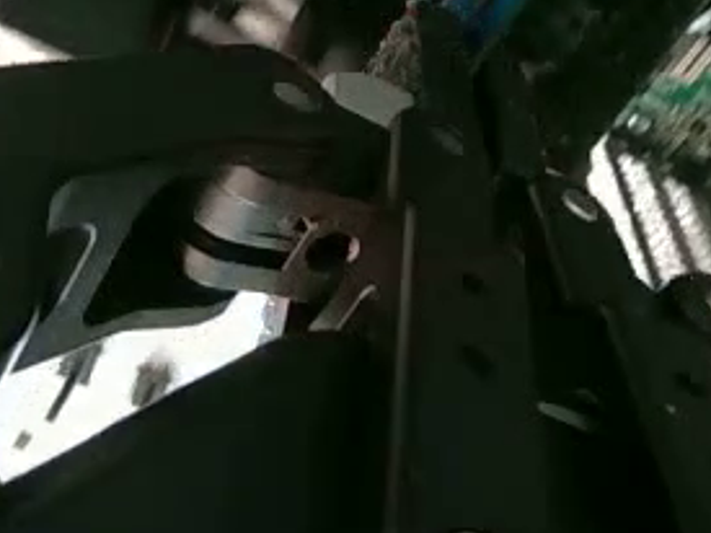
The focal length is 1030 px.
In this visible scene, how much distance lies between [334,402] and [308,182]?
0.04 metres

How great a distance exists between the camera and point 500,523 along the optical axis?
7.4 centimetres

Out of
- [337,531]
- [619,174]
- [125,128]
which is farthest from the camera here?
[619,174]

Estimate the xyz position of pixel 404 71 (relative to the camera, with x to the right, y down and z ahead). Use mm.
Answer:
(7, -28, 146)

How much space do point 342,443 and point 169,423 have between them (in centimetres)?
1.4

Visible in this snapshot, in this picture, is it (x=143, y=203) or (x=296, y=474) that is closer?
(x=296, y=474)

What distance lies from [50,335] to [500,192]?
6.0cm

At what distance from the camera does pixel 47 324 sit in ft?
0.32

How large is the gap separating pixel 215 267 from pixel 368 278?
0.02 meters

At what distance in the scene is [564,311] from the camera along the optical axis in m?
0.11

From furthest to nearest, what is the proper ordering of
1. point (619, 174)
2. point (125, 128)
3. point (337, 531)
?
point (619, 174)
point (125, 128)
point (337, 531)

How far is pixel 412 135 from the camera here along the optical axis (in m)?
0.12

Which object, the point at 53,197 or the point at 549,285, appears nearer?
the point at 53,197

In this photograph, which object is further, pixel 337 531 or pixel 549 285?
pixel 549 285

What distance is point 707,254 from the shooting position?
36.4 centimetres

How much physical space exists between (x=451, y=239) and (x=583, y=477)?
0.03m

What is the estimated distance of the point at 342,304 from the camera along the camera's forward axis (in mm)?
109

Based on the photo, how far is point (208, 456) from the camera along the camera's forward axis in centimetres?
7.6

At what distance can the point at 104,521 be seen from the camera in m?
0.07

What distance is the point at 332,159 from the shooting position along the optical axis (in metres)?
0.12

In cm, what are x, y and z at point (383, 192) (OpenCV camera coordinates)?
(0.3, -0.8, 11.3)

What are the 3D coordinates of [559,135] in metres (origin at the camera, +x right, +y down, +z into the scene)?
(0.069, -0.045, 0.344)
